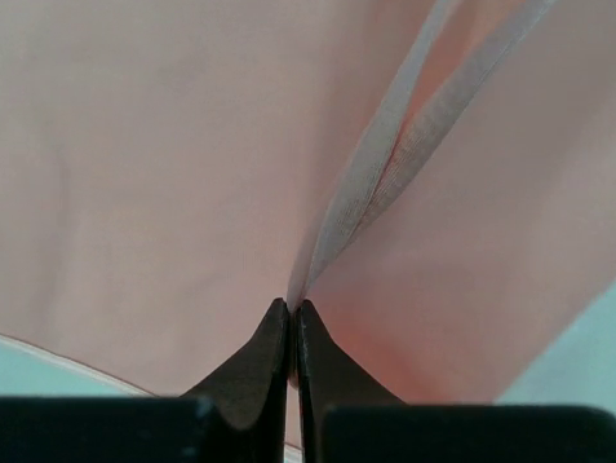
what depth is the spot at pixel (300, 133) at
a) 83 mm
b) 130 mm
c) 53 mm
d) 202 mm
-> d)
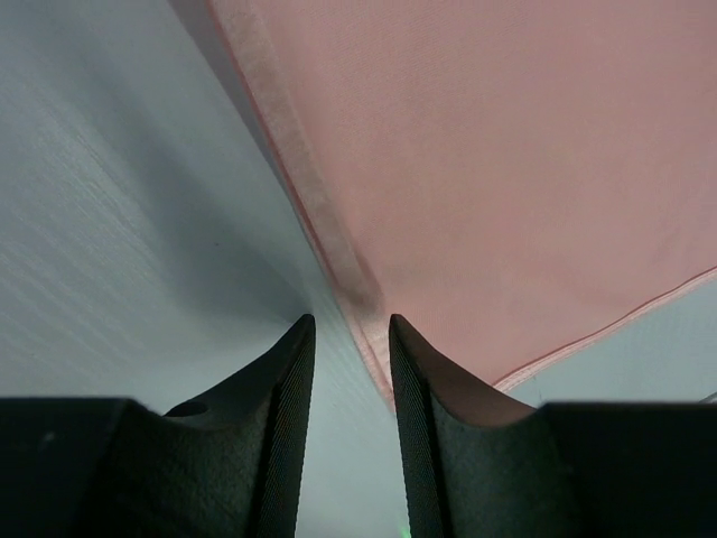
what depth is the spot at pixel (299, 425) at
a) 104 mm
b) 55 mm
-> a)
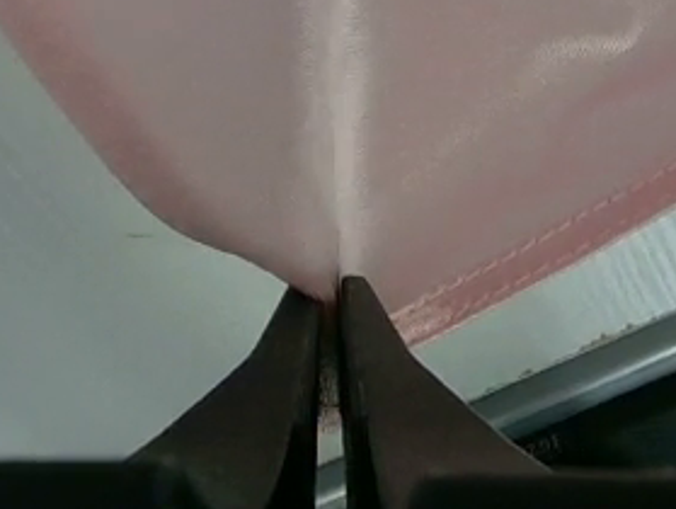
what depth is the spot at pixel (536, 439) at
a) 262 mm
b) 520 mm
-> a)
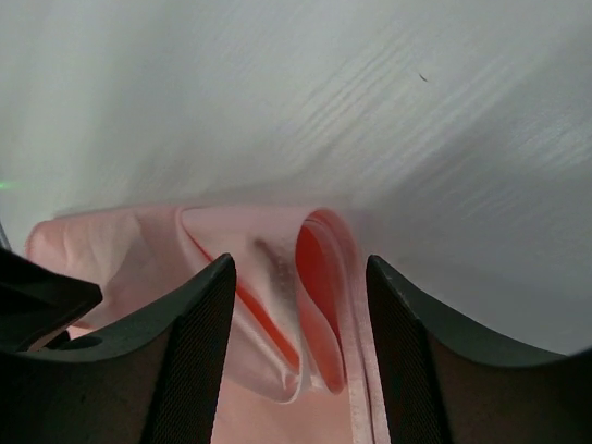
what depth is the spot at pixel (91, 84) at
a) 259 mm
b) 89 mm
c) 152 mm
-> a)
